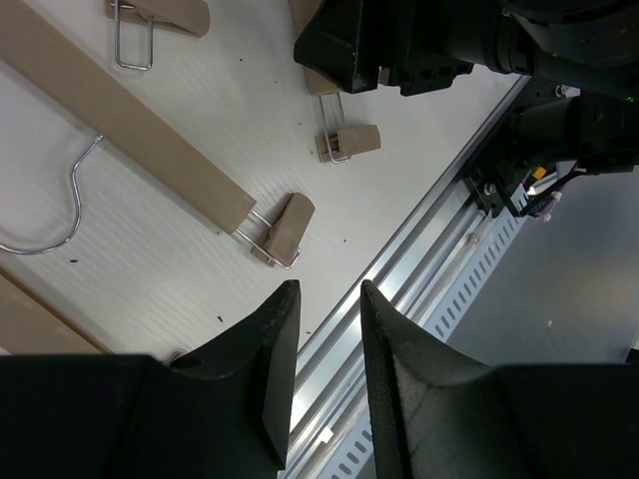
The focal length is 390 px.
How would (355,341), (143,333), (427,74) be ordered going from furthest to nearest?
(355,341) > (143,333) > (427,74)

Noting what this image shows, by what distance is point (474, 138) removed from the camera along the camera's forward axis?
0.399 meters

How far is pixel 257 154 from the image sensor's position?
0.897 feet

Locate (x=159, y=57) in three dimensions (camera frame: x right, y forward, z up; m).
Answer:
(-0.100, 0.234, 0.111)

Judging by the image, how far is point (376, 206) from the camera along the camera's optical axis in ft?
1.103

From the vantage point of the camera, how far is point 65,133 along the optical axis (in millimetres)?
212

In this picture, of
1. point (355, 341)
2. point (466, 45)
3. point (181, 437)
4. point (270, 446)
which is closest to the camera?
point (181, 437)

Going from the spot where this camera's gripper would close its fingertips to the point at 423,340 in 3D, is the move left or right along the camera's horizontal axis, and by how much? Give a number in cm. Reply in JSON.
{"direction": "right", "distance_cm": 2.1}

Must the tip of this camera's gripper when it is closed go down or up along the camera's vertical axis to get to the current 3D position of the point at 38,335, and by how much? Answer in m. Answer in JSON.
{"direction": "down", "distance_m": 0.031}

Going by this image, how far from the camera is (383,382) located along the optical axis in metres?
0.075

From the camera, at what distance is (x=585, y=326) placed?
1.821 ft

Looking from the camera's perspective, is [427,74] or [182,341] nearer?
[427,74]

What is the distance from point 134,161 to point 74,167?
0.101ft

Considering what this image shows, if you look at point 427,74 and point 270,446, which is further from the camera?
point 427,74

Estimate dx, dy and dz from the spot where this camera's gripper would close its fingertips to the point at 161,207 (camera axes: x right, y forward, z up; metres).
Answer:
(-0.103, 0.093, 0.040)

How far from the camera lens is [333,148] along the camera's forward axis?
0.303 m

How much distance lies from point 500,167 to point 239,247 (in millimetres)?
283

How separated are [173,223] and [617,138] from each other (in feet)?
1.142

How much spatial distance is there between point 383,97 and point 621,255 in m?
0.514

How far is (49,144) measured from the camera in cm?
20.9

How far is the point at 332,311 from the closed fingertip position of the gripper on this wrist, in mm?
176

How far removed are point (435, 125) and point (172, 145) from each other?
0.802 ft

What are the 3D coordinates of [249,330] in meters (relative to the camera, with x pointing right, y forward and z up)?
(-0.018, 0.094, -0.022)

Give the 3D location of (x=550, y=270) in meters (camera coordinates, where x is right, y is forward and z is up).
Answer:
(0.287, 0.492, -0.039)

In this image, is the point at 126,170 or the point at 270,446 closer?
the point at 270,446

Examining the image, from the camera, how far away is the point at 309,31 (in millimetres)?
243

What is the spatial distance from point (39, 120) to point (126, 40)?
6.6cm
